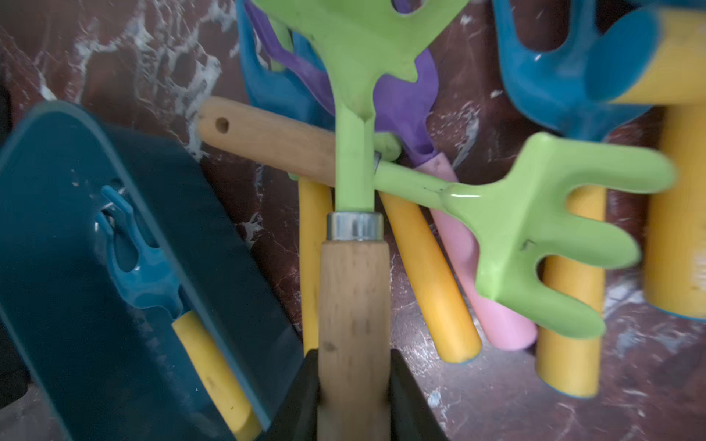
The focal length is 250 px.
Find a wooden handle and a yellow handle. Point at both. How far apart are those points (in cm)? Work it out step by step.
Wooden handle: pixel (354, 302), depth ≈ 7.3 cm
Yellow handle: pixel (224, 389), depth ≈ 17.4 cm
Offset across the image ≈ 12.7 cm
Depth offset = 17.4 - 7.3 = 10.1 cm
Straight-line distance = √(offset across the image² + depth offset²) = √(12.7² + 10.1²) = 16.2 cm
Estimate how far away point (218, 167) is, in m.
0.187
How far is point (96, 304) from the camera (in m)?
0.207
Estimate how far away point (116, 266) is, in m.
0.200
